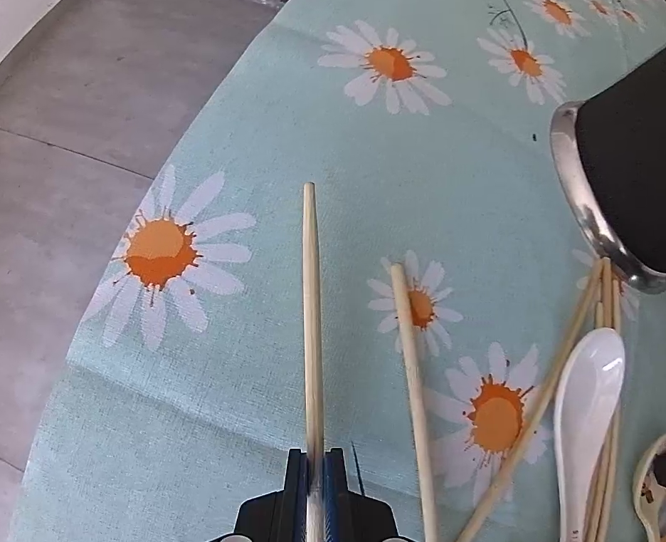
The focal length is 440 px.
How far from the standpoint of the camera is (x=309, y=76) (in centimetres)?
17.6

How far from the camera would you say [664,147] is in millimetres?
146

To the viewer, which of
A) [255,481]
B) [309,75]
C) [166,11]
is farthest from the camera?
[166,11]

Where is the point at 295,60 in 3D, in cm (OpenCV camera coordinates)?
(-1.5, -9.3, 17.8)

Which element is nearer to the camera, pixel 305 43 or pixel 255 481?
pixel 255 481

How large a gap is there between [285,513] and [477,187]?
0.494ft

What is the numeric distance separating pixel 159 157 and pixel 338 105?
106.6cm

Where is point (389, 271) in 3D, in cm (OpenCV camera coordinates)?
(2.0, 0.0, 15.8)

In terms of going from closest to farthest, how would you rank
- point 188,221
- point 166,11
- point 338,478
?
point 338,478, point 188,221, point 166,11

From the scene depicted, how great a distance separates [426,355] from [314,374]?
43 millimetres

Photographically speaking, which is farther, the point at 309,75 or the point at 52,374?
the point at 52,374

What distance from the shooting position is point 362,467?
134mm

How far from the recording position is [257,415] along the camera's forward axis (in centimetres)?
13.1

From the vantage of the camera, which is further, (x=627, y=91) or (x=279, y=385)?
(x=627, y=91)

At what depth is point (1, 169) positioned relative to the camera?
3.175 ft

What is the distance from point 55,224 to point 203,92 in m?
0.563

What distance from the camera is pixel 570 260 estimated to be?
18.6 cm

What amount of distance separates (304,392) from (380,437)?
3.0cm

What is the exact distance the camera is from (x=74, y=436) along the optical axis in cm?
11.3

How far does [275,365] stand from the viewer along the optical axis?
13.7 cm

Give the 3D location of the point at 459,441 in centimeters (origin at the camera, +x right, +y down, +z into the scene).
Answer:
(4.6, 6.0, 14.6)

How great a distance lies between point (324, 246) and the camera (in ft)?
0.506

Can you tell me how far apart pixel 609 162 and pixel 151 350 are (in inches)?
8.33
